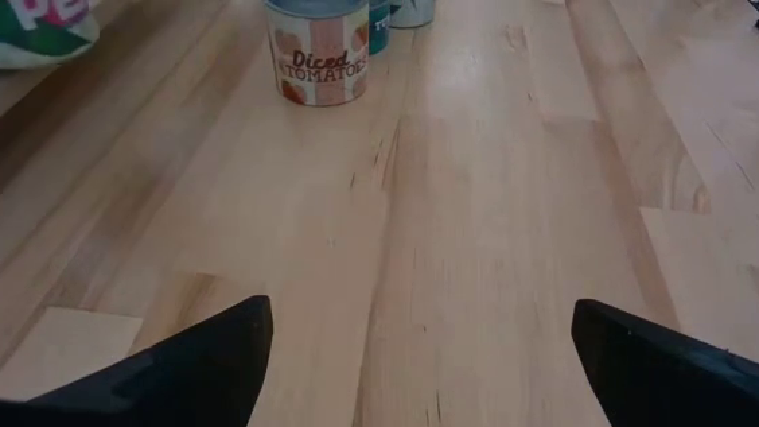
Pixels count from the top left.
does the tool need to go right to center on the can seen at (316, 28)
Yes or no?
no

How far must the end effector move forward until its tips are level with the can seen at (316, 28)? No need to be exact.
The can seen at (316, 28): 18 cm.

